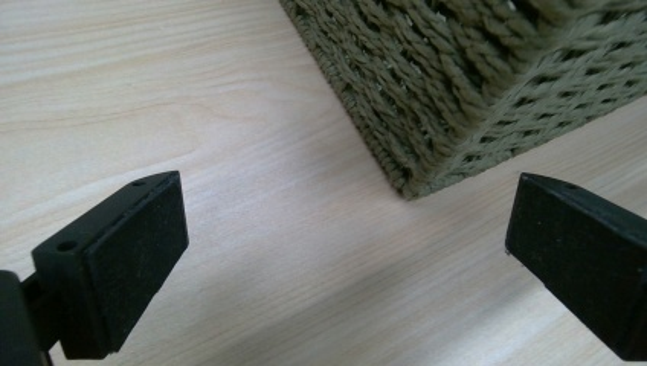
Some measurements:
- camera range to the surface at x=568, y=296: 3 in
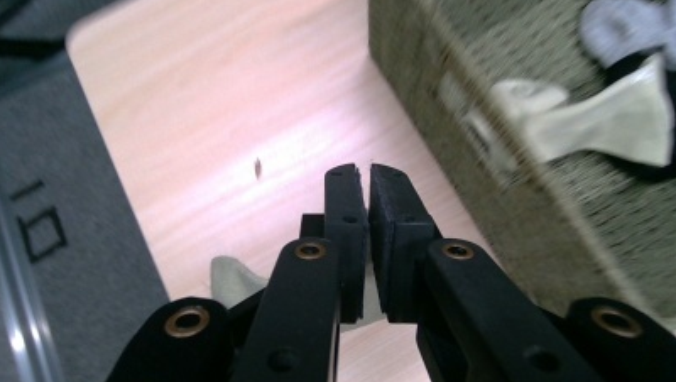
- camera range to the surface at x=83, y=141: 40 in
